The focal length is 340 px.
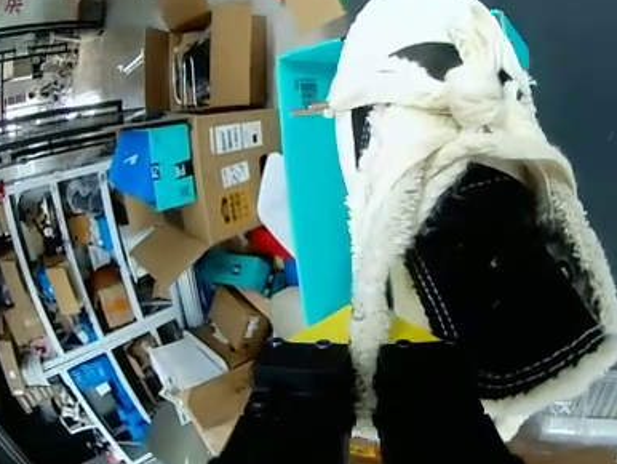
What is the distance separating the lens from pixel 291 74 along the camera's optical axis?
1.017ft

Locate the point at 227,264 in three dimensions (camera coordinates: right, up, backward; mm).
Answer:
(-385, -160, -1575)

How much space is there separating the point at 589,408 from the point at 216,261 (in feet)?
5.786

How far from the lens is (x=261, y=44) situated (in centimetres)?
142.1

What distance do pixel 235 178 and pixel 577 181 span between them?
1200 mm

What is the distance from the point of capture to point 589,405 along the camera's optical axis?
2.669 feet

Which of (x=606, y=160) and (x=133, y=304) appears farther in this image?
(x=133, y=304)

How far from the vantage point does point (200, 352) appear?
155.0 centimetres

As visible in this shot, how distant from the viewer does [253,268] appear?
4.870 ft

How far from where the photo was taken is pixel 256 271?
4.840ft

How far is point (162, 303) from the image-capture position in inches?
97.65

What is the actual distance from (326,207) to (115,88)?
3.729 m

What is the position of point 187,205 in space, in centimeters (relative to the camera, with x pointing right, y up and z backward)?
(-49.6, 9.5, -132.2)

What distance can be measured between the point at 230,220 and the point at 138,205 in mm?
489

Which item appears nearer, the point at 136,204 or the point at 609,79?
the point at 609,79

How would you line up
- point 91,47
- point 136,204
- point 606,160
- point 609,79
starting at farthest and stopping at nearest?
point 91,47, point 136,204, point 606,160, point 609,79

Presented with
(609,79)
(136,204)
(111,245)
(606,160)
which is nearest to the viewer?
(609,79)

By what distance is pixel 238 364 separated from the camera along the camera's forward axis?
57.13 inches

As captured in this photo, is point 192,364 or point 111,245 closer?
point 192,364

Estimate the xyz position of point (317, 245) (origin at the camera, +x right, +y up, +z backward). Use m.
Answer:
(0.010, -0.015, -0.380)

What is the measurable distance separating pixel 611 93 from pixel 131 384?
3007mm

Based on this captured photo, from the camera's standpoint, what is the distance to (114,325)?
2.118 metres

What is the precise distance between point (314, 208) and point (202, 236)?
104.4 cm
